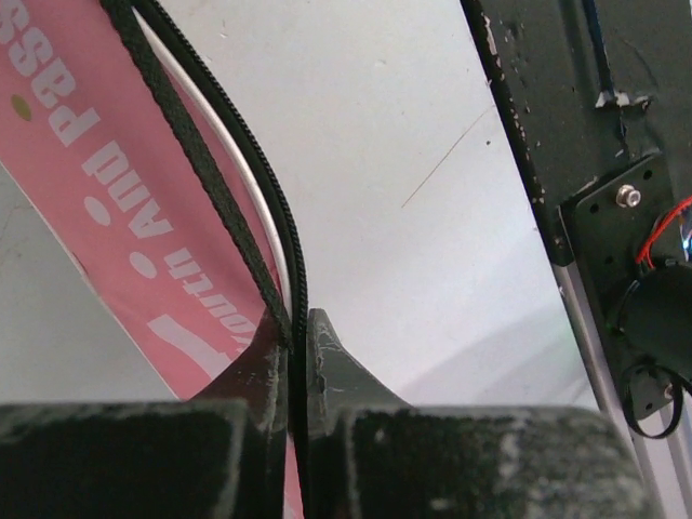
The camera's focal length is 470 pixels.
From where the picture was taken, the surface at [54, 283] is about 0.22 m away.
The picture puts the surface at [560, 186] at a depth of 0.29 m.
Along the camera's viewing axis, the surface at [555, 381] is 0.34 m out.
In camera coordinates, the surface at [662, 313] has a depth of 0.29 m.
The distance between the camera and the surface at [639, 332] comes out to 0.31 m.
The distance from the camera to the surface at [516, 225] is 0.29 m.
The depth of the surface at [503, 130] is 0.27 m.
